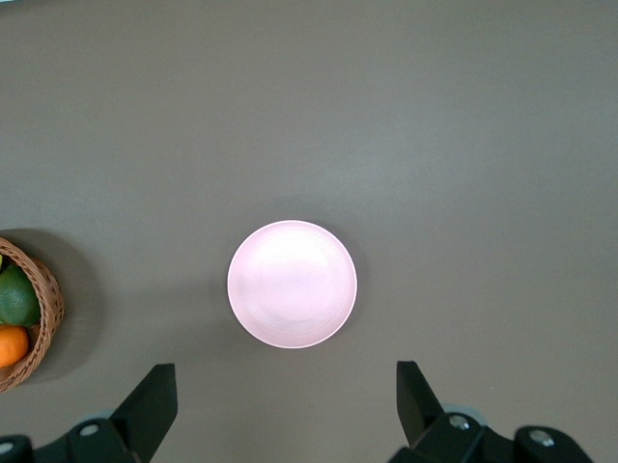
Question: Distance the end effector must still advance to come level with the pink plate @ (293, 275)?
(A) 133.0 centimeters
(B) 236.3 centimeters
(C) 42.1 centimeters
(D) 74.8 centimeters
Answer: C

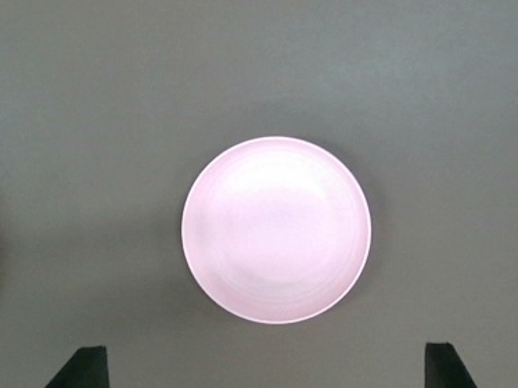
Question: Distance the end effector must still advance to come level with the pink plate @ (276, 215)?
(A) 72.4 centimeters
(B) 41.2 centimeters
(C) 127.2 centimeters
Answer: B

